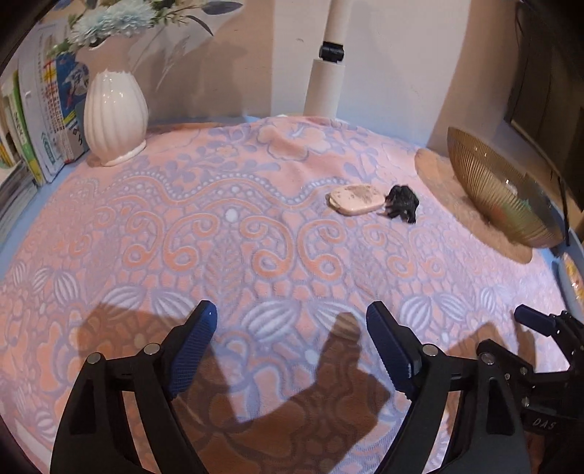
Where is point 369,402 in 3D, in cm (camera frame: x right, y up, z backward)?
(4.2, -8.4, -9.1)

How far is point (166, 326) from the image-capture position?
0.351 ft

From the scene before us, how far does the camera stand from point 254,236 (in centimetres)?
15.8

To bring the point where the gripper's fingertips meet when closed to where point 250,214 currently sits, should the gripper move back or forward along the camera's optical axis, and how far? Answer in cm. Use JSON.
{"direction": "forward", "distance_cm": 4.1}

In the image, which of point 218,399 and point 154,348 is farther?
point 218,399

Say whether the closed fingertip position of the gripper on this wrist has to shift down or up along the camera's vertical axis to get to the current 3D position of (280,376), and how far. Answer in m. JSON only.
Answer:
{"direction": "down", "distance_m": 0.032}

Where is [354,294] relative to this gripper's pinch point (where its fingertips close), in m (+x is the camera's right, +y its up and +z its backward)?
(0.042, 0.002, -0.005)

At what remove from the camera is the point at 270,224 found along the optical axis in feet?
0.548

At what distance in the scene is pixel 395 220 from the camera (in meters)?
0.188

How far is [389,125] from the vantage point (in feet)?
1.166

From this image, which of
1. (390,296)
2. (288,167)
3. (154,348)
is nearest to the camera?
(154,348)

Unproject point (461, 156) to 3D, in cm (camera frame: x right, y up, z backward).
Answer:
(21.7, 10.9, -20.4)

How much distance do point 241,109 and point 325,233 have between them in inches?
12.26

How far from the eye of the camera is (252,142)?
24.6cm

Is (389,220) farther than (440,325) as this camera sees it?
Yes

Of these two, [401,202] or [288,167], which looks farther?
[288,167]

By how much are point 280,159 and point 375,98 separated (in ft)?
0.825

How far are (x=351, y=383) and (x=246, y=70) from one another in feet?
1.381

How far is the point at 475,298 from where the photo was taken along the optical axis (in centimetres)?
14.0

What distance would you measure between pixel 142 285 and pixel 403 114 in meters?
0.464

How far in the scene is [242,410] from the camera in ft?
0.279

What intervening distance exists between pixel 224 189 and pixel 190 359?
0.149m

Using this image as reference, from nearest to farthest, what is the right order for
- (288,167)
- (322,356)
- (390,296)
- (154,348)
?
(154,348), (322,356), (390,296), (288,167)

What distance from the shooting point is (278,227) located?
6.53 inches

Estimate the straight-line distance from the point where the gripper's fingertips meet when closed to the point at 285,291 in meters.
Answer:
0.007

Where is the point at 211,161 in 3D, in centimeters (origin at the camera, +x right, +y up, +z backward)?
(-8.3, 8.7, -21.6)

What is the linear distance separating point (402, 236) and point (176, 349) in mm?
181
